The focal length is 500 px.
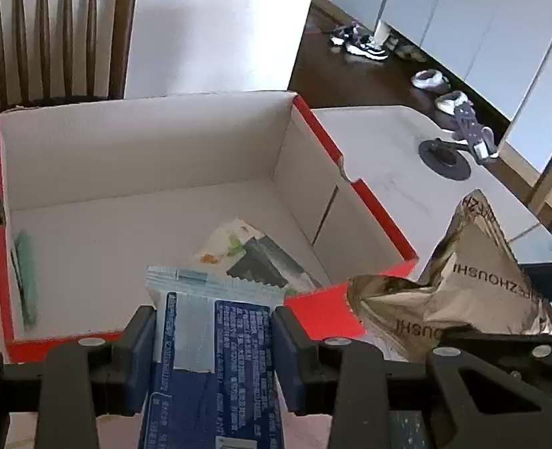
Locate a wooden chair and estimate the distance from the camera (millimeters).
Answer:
[33, 29], 950 millimeters

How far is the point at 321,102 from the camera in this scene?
2334mm

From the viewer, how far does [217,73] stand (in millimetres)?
1351

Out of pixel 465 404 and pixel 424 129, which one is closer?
pixel 465 404

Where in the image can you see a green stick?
(27, 275)

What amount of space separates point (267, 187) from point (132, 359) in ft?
1.437

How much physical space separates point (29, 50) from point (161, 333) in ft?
3.544

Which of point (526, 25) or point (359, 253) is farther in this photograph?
point (526, 25)

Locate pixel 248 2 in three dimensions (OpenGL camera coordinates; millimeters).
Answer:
(-62, 582, -1218)

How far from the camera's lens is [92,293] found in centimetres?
39.0

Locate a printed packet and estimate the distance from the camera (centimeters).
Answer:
(253, 255), 40.2 centimeters

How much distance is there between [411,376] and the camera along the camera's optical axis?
91 mm

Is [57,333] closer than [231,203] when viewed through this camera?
Yes

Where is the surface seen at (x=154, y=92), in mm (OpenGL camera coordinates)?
(-326, 358, -1288)

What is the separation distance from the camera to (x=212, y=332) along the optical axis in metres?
0.135

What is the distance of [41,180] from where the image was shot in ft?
1.384

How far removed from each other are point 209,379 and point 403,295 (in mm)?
87

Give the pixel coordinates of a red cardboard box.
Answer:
(353, 315)

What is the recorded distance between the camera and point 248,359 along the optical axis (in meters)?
0.131

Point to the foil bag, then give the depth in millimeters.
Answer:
[459, 282], 172 millimeters

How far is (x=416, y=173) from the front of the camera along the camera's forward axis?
630 mm

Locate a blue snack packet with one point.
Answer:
[213, 355]

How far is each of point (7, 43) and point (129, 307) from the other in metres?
0.863
